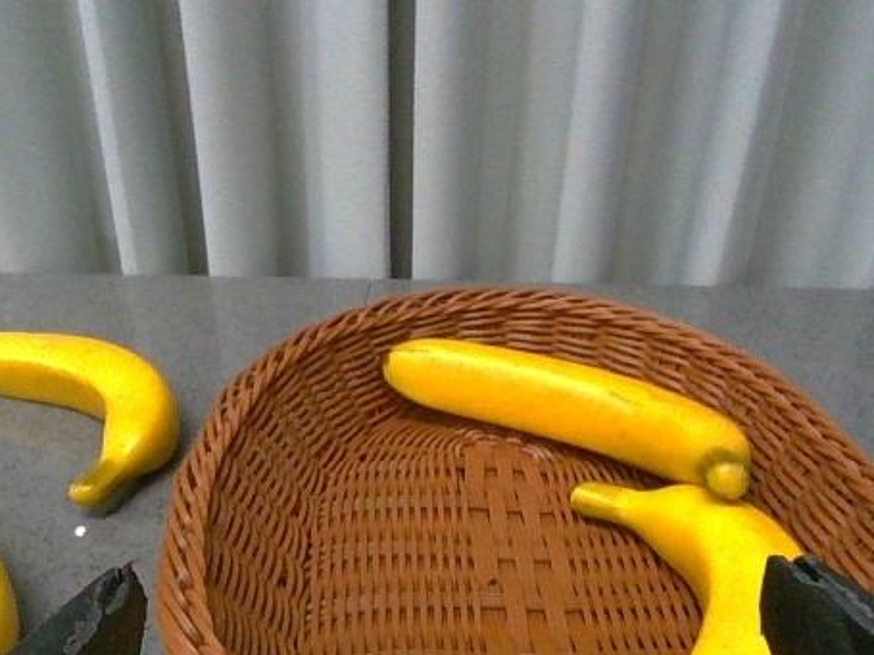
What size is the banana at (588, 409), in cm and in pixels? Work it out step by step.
Real size ~ 17.7 cm
Edges: (392, 349), (750, 460)
Size in the image = sqrt((750 - 392)**2 + (460 - 349)**2) = 375 px
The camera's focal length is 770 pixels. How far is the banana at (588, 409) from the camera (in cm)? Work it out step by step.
Distance from the camera = focal length * real size / size in the image = 770 * 17.7 / 375 = 36.3 cm
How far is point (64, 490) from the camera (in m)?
0.385
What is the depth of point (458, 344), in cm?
40.0
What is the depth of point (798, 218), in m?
0.627
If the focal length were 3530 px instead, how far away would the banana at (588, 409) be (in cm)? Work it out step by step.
Distance from the camera = focal length * real size / size in the image = 3530 * 17.7 / 375 = 166.6 cm
